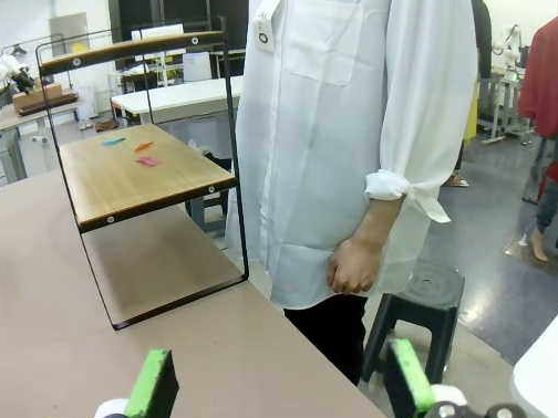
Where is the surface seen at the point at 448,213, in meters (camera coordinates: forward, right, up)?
(2.433, 1.104, -0.019)

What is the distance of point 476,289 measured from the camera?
1734 millimetres

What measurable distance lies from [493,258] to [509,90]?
271.8 centimetres

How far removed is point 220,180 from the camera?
49.5 cm

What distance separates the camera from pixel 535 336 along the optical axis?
1.41 meters

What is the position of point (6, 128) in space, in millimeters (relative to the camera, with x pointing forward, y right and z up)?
(1860, -1535, 488)

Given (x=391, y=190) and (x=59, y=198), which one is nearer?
(x=391, y=190)

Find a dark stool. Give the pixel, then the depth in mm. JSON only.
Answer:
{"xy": [431, 296], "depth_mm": 1171}

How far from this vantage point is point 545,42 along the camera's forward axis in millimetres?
1543

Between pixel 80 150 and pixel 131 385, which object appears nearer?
pixel 131 385

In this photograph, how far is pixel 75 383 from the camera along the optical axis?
39.4cm

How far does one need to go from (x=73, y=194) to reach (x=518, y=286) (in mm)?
1957

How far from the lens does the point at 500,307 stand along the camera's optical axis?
1.60 meters

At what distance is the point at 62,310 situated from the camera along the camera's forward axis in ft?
1.68

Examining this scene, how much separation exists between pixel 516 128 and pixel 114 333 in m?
4.62

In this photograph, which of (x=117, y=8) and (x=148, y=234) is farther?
(x=117, y=8)

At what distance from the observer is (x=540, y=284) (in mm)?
1707

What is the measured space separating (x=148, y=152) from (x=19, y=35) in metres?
6.01
